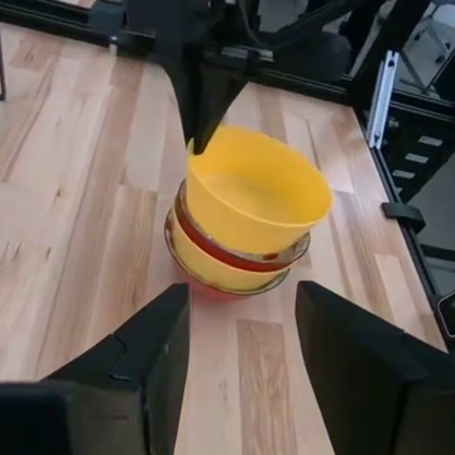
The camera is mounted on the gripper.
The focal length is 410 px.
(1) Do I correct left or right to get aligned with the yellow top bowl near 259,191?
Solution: Going by the photo, right.
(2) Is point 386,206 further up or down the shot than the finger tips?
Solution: Point 386,206 is further up in the shot.
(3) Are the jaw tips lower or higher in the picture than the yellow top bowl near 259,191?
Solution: In the picture, the jaw tips appear lower than the yellow top bowl near 259,191.
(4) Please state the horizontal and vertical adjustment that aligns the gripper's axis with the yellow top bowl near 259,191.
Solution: It's 33 mm to the right and 36 mm down.
